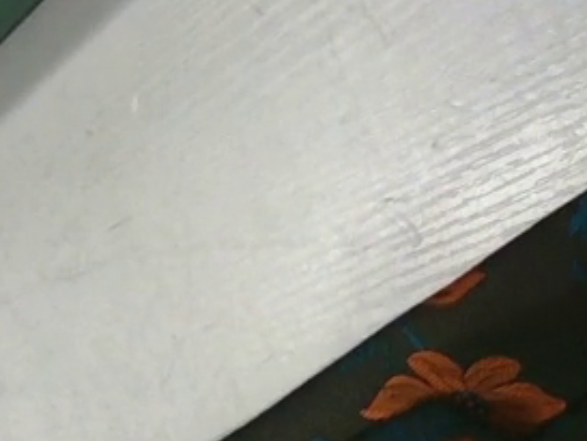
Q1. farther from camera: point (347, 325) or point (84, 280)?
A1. point (84, 280)

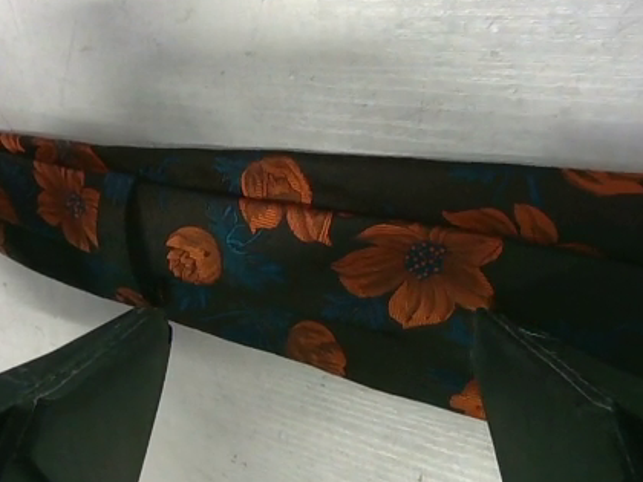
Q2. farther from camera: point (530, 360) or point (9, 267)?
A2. point (9, 267)

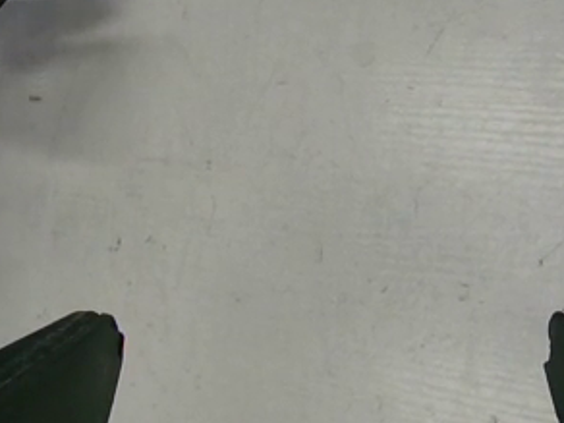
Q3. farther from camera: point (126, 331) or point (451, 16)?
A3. point (126, 331)

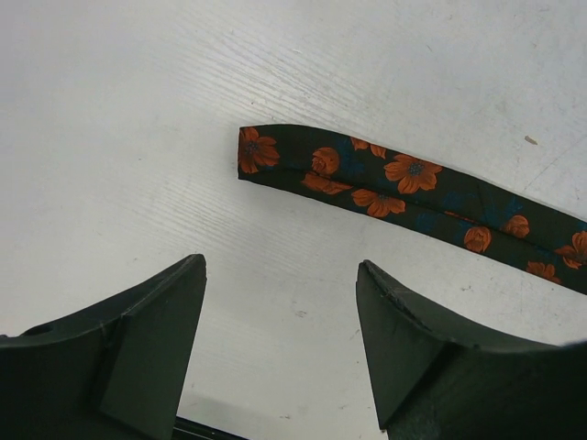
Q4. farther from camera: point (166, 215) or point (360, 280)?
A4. point (166, 215)

